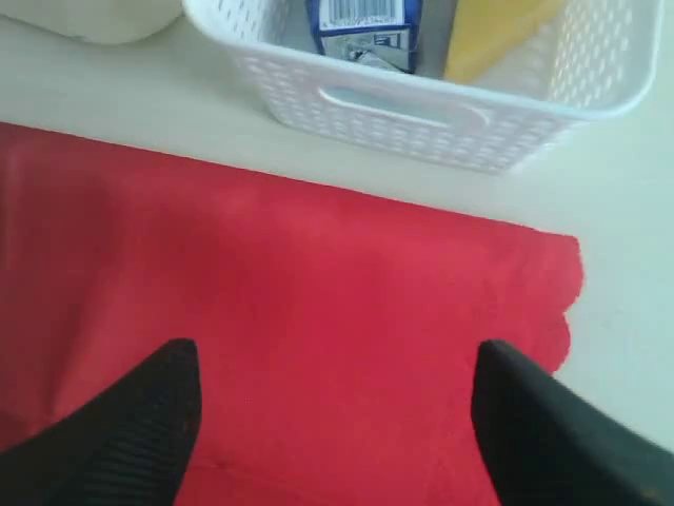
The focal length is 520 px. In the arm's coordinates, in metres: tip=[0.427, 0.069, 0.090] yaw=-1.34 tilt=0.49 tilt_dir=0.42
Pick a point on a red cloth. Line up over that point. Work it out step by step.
Red cloth: at (316, 274)
Where the gripper would land: (357, 341)
Offset right in the picture: about -0.019 m
Offset up in the picture: about 0.029 m
Picture right, in the arm's axes = (cos(yaw), sin(yaw)) = (cos(-1.34), sin(-1.34)) = (0.229, -0.973)
Picture up, in the arm's axes = (-sin(yaw), cos(yaw)) = (0.973, 0.229)
Move = offset right * picture right + offset up * picture up = -0.019 * (0.229, -0.973) + 0.029 * (0.973, 0.229) = (0.024, 0.025) m
New position = tip + move = (0.427, 0.069) + (0.024, 0.025) = (0.451, 0.094) m
Length of the move = sqrt(0.024^2 + 0.025^2) = 0.035 m
Lined up before moving (within 0.02 m)? 0.035 >= 0.02, so no
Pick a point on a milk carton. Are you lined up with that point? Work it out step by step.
Milk carton: at (363, 25)
Where the gripper would land: (357, 341)
Offset right in the picture: about 0.003 m
Offset up in the picture: about 0.125 m
Picture right, in the arm's axes = (cos(yaw), sin(yaw)) = (cos(-1.34), sin(-1.34)) = (0.229, -0.973)
Picture up, in the arm's axes = (-sin(yaw), cos(yaw)) = (0.973, 0.229)
Move = offset right * picture right + offset up * picture up = 0.003 * (0.229, -0.973) + 0.125 * (0.973, 0.229) = (0.122, 0.026) m
New position = tip + move = (0.427, 0.069) + (0.122, 0.026) = (0.549, 0.095) m
Length of the move = sqrt(0.122^2 + 0.026^2) = 0.125 m
Lined up (within 0.02 m)? 0.125 >= 0.02, so no
